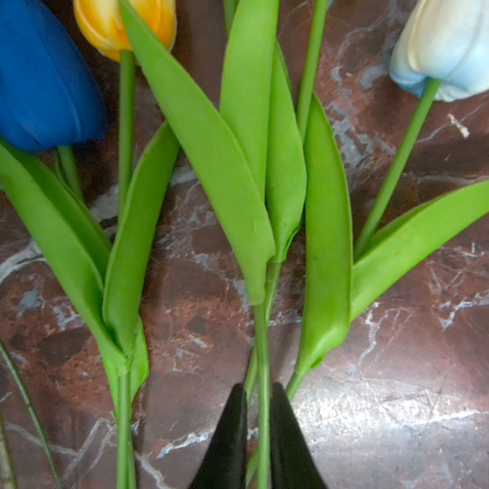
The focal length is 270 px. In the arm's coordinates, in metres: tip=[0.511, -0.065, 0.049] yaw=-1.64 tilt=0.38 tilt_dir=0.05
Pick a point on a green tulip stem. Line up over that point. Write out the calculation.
Green tulip stem: at (262, 338)
Spot straight below the gripper: (258, 353)
Gap right in the image ≈ 0.002 m
Gap up in the image ≈ 0.012 m
Image right, in the arm's axes = (cos(yaw), sin(yaw)) = (cos(-1.64), sin(-1.64)) = (-0.069, -0.998)
Image up, in the arm's axes = (-sin(yaw), cos(yaw)) = (0.998, -0.069)
Move = gap right × image right + gap up × image up = 0.002 × (-0.069, -0.998) + 0.012 × (0.998, -0.069) = (0.012, -0.003) m
Goal = tip + move = (0.511, -0.065) + (0.012, -0.003) = (0.523, -0.068) m
Length of the move = √(0.012² + (-0.003)²) = 0.012 m
Lined up to begin with (within 0.02 m)? 0.012 < 0.02, so yes
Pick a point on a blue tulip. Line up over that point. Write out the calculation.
Blue tulip: at (37, 80)
Spot straight below the gripper: (258, 353)
Gap right in the image ≈ -0.070 m
Gap up in the image ≈ 0.099 m
Image right, in the arm's axes = (cos(yaw), sin(yaw)) = (cos(-1.64), sin(-1.64)) = (-0.069, -0.998)
Image up, in the arm's axes = (-sin(yaw), cos(yaw)) = (0.998, -0.069)
Move = gap right × image right + gap up × image up = -0.070 × (-0.069, -0.998) + 0.099 × (0.998, -0.069) = (0.104, 0.063) m
Goal = tip + move = (0.511, -0.065) + (0.104, 0.063) = (0.615, -0.002) m
Length of the move = √(0.104² + 0.063²) = 0.122 m
Lined up to begin with (within 0.02 m)? 0.122 ≥ 0.02, so no
